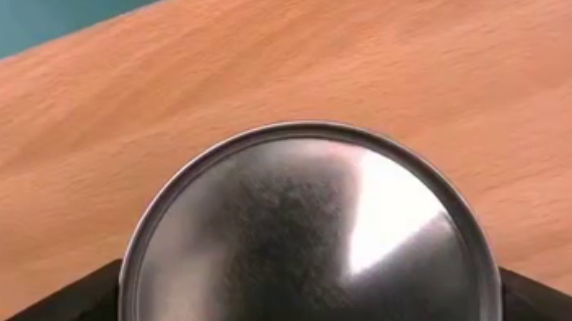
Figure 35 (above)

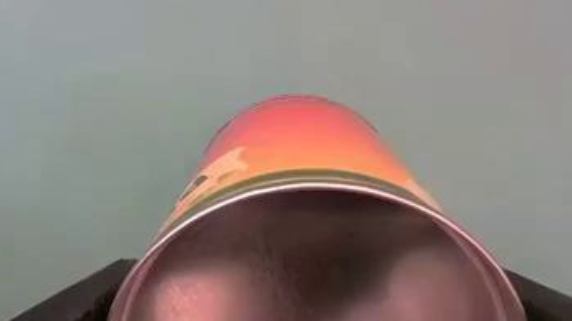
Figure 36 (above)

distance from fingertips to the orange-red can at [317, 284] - 1.7cm
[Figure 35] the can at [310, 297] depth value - 9.4cm
